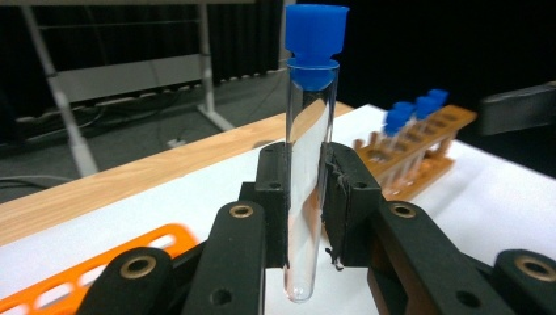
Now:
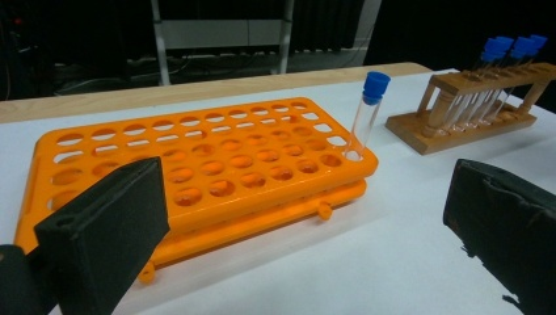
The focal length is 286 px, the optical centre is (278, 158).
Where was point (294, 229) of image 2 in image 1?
out of view
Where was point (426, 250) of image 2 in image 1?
out of view
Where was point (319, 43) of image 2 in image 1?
[244, 71]
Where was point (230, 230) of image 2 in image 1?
out of view
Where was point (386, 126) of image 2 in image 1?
hidden
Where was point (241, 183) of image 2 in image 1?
out of view
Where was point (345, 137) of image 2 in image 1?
hidden
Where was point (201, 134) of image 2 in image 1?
out of view
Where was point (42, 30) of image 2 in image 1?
out of view
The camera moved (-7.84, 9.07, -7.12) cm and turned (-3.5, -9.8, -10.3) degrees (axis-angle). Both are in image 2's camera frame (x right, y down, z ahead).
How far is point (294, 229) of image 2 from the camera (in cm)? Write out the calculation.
Match in image 1: out of view, so can't triangulate
Depth by eye ≈ 23.2 cm
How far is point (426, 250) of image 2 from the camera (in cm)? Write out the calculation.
Match in image 1: out of view, so can't triangulate
Depth by eye ≈ 22.9 cm
